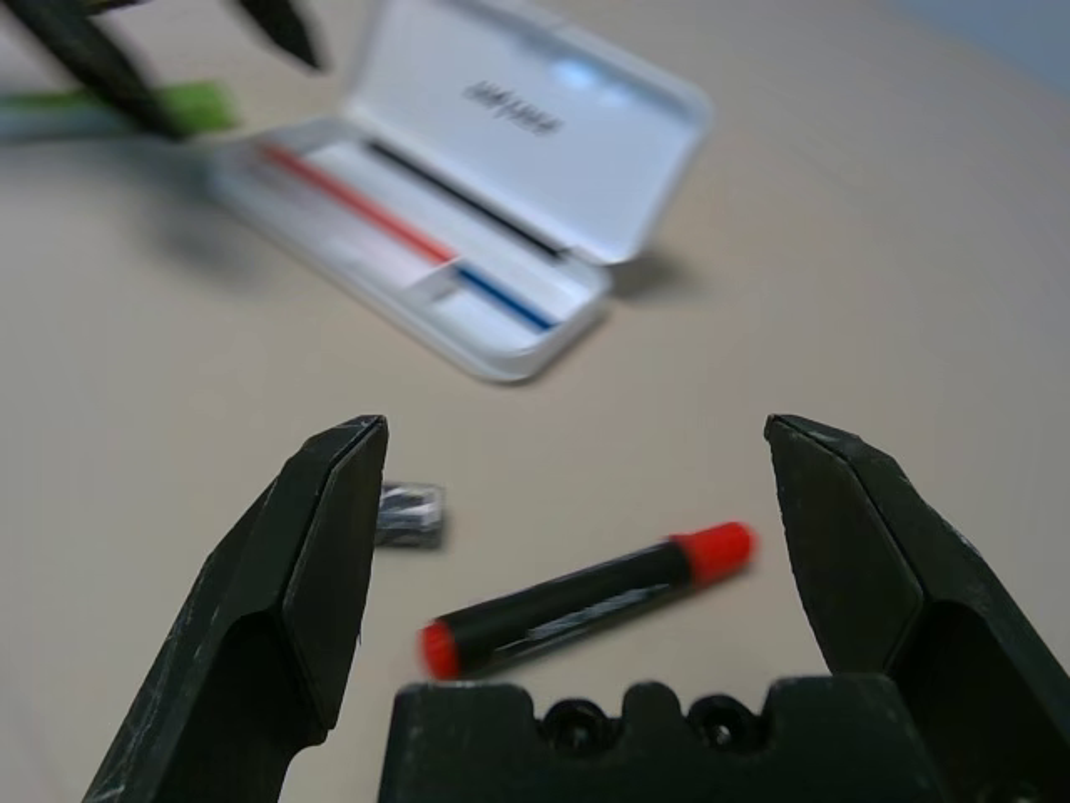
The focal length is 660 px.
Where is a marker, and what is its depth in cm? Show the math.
Location: (584, 598)
Edge pixels: (579, 571), (597, 623)
Span in the image = sqrt((597 - 579)^2 + (623 - 571)^2) = 55 px
Real span: about 1.6 cm
Depth = focal length * real span / span in the image = 660 * 1.6 / 55 = 19.2 cm
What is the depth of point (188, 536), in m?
0.197
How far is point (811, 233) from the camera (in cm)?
43.7
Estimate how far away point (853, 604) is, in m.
0.091
